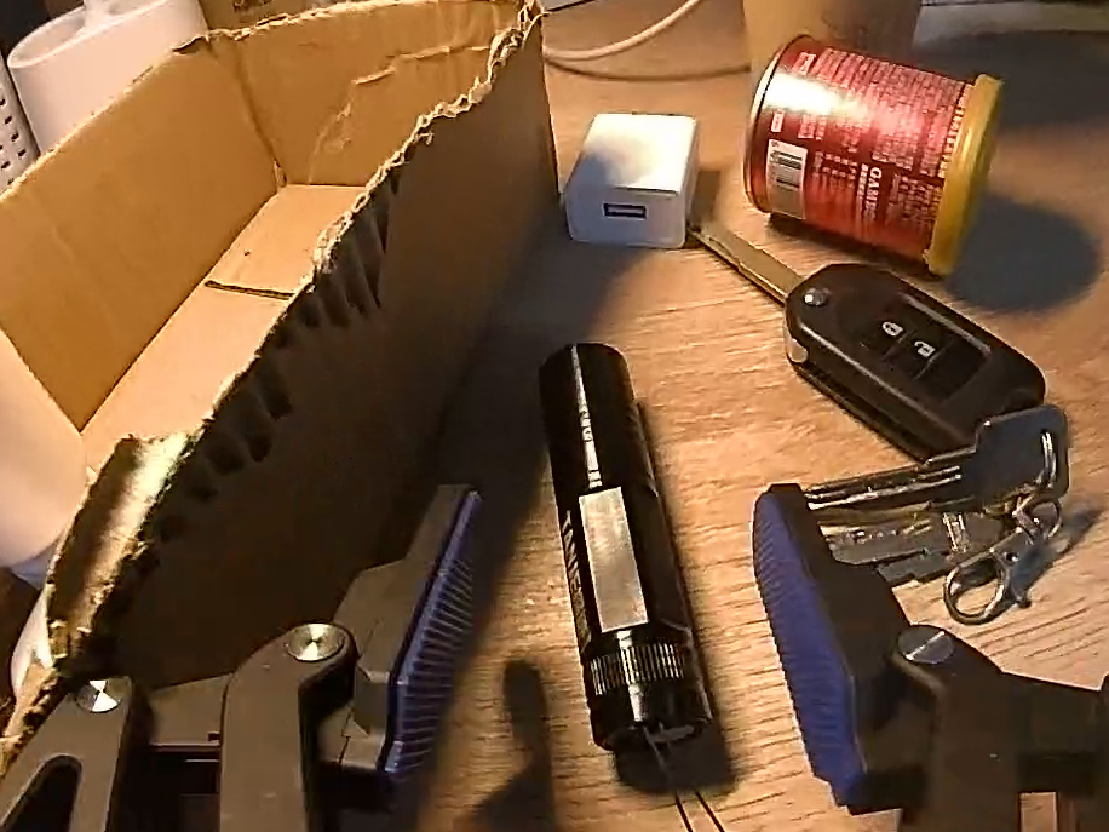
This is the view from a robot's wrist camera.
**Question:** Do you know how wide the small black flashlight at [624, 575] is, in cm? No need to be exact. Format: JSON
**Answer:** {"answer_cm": 2}

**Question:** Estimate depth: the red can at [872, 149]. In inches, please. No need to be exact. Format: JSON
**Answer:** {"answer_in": 7}

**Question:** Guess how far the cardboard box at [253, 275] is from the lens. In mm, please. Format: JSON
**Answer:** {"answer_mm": 217}

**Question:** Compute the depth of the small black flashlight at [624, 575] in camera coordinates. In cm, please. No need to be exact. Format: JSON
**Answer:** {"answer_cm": 13}

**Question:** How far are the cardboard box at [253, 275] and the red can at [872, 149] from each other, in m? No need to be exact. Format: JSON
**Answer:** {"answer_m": 0.19}

